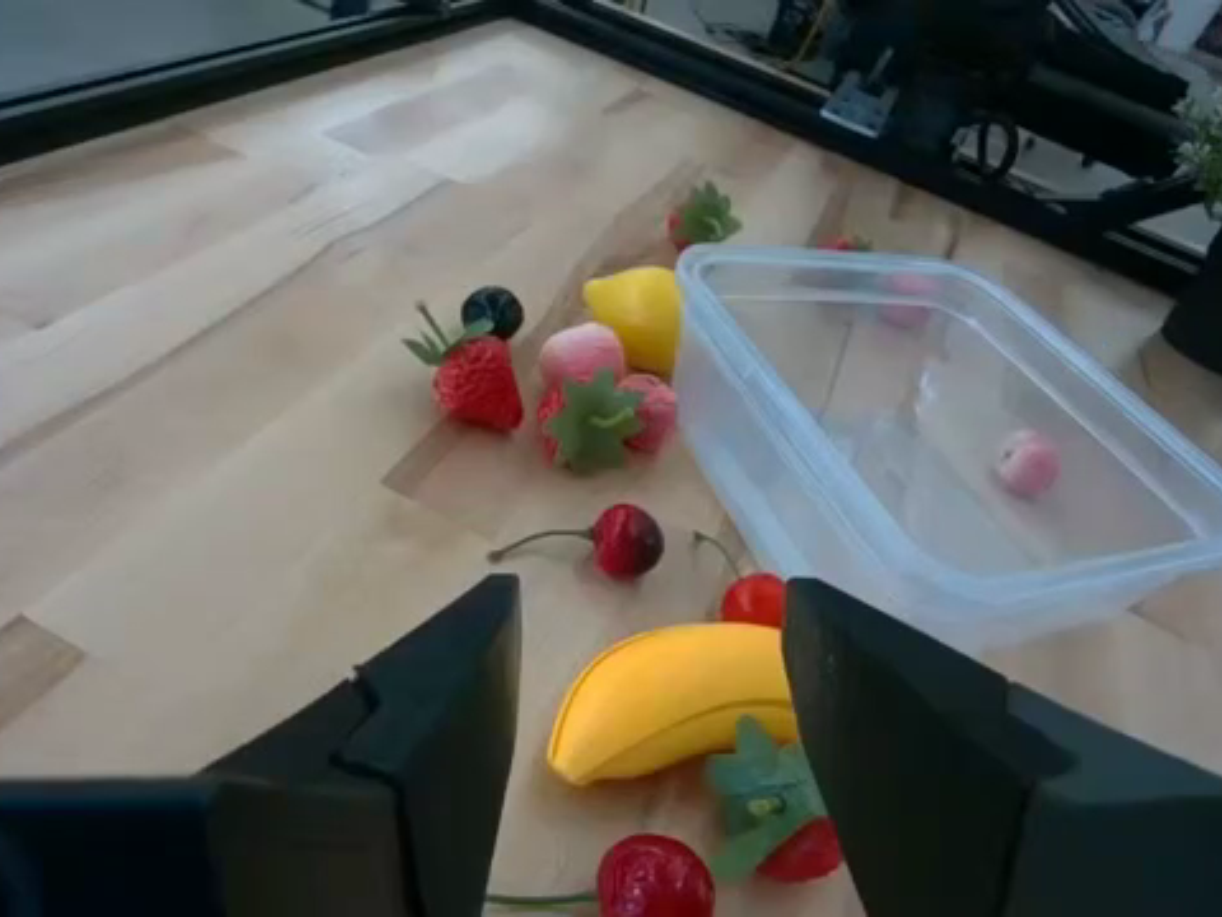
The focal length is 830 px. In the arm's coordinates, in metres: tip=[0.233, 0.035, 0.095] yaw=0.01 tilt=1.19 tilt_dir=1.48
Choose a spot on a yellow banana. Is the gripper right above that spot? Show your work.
Yellow banana: at (655, 701)
Going straight down, the gripper lands at: (513, 889)
Offset right in the image ≈ 0.029 m
Offset up in the image ≈ 0.042 m
Image right, in the arm's axes = (cos(yaw), sin(yaw)) = (cos(0.01), sin(0.01)) = (1.000, 0.010)
Image up, in the arm's axes = (-sin(yaw), cos(yaw)) = (-0.010, 1.000)
Move = offset right × image right + offset up × image up = 0.029 × (1.000, 0.010) + 0.042 × (-0.010, 1.000) = (0.029, 0.042) m
New position = tip + move = (0.233, 0.035) + (0.029, 0.042) = (0.262, 0.077) m
Length of the move = √(0.029² + 0.042²) = 0.051 m
Lined up (within 0.02 m)? 0.051 ≥ 0.02, so no
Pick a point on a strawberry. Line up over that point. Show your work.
Strawberry: at (474, 383)
Going straight down, the gripper lands at: (513, 889)
Offset right in the image ≈ -0.025 m
Offset up in the image ≈ 0.153 m
Image right, in the arm's axes = (cos(yaw), sin(yaw)) = (cos(0.01), sin(0.01)) = (1.000, 0.010)
Image up, in the arm's axes = (-sin(yaw), cos(yaw)) = (-0.010, 1.000)
Move = offset right × image right + offset up × image up = -0.025 × (1.000, 0.010) + 0.153 × (-0.010, 1.000) = (-0.027, 0.153) m
New position = tip + move = (0.233, 0.035) + (-0.027, 0.153) = (0.206, 0.188) m
Length of the move = √((-0.027)² + 0.153²) = 0.155 m
Lined up before moving (within 0.02 m)? 0.155 ≥ 0.02, so no
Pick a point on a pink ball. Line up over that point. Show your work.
Pink ball: at (1027, 457)
Going straight down, the gripper lands at: (513, 889)
Offset right in the image ≈ 0.191 m
Offset up in the image ≈ 0.172 m
Image right, in the arm's axes = (cos(yaw), sin(yaw)) = (cos(0.01), sin(0.01)) = (1.000, 0.010)
Image up, in the arm's axes = (-sin(yaw), cos(yaw)) = (-0.010, 1.000)
Move = offset right × image right + offset up × image up = 0.191 × (1.000, 0.010) + 0.172 × (-0.010, 1.000) = (0.189, 0.174) m
New position = tip + move = (0.233, 0.035) + (0.189, 0.174) = (0.422, 0.209) m
Length of the move = √(0.189² + 0.174²) = 0.257 m
Lined up before moving (within 0.02 m)? 0.257 ≥ 0.02, so no
